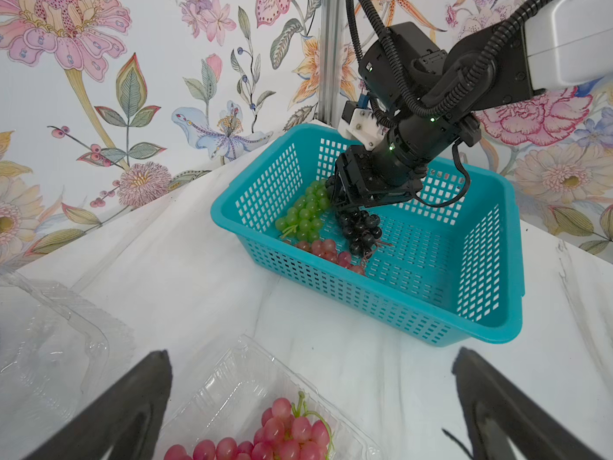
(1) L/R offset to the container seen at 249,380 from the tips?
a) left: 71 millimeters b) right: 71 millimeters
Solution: a) left: 71 millimeters
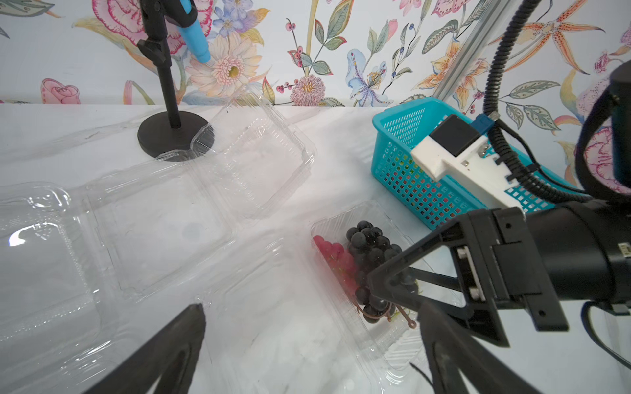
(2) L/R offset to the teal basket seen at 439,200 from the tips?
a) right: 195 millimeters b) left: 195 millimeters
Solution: a) right: 195 millimeters
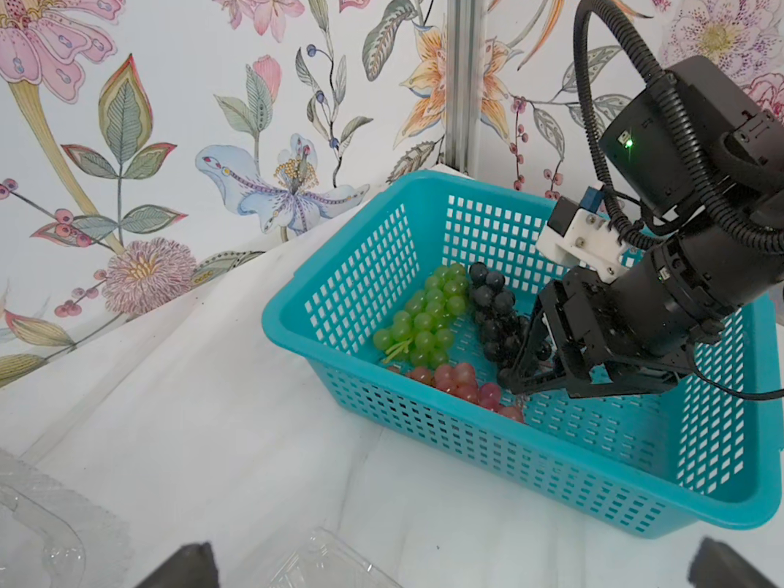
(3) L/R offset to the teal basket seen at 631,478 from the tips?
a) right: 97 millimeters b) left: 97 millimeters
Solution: a) right: 97 millimeters
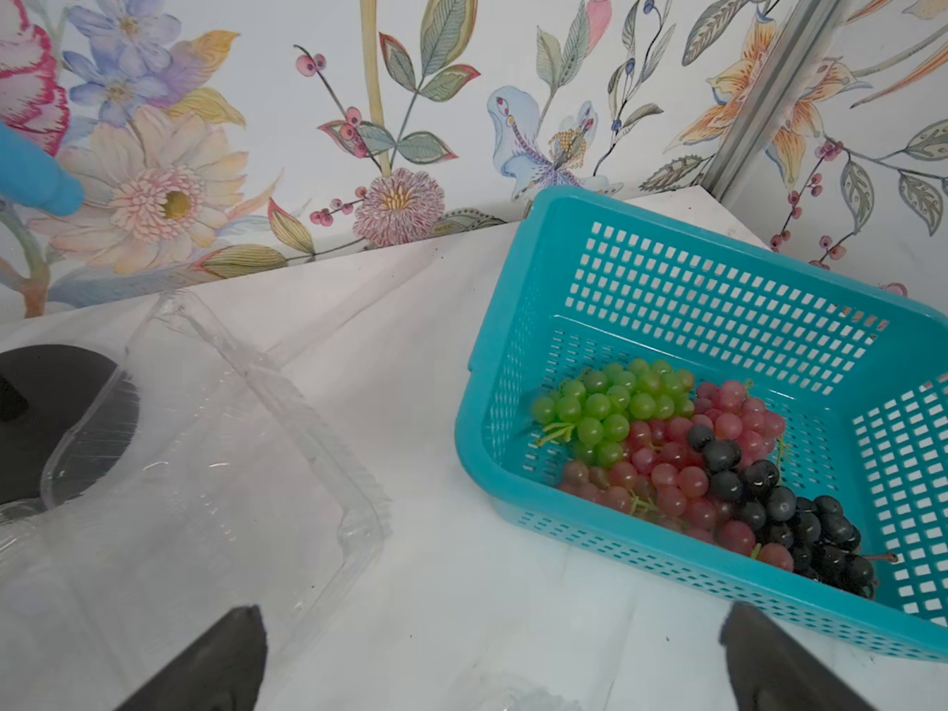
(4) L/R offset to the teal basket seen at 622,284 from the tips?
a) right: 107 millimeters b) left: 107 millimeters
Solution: a) right: 107 millimeters
